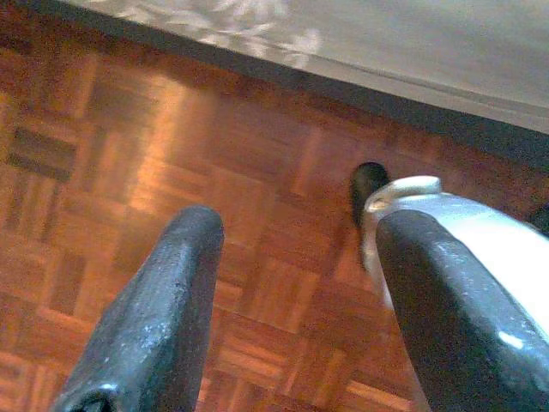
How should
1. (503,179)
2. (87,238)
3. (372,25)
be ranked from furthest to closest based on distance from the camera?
(87,238), (503,179), (372,25)

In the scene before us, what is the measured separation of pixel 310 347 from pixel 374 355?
0.425ft

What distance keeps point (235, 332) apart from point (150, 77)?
529 mm

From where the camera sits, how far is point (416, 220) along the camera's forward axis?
0.092 metres

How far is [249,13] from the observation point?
32.0 cm

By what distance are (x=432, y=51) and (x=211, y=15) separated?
21.4 cm

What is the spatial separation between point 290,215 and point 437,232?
579 mm

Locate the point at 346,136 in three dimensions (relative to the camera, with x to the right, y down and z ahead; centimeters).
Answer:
(12.6, -12.7, 62.7)

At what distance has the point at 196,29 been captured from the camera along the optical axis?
1.228 feet

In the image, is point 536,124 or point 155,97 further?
point 155,97

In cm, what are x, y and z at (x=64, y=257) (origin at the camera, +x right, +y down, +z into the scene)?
(-44.0, 10.8, 70.4)

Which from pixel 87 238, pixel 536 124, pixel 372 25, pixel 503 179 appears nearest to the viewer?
pixel 372 25

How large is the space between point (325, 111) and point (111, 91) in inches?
16.21

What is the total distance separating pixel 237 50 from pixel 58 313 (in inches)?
26.52

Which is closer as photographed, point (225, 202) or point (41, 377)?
point (225, 202)

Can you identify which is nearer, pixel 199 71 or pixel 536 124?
pixel 536 124

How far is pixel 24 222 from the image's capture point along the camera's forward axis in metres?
0.699

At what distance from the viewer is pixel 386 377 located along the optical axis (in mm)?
699

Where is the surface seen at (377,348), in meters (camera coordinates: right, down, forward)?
(0.202, 0.288, 0.691)

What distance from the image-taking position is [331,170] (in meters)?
0.640

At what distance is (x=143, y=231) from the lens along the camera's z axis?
683 mm

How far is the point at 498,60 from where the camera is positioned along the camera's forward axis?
27.1 cm

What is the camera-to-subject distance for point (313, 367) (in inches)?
27.84
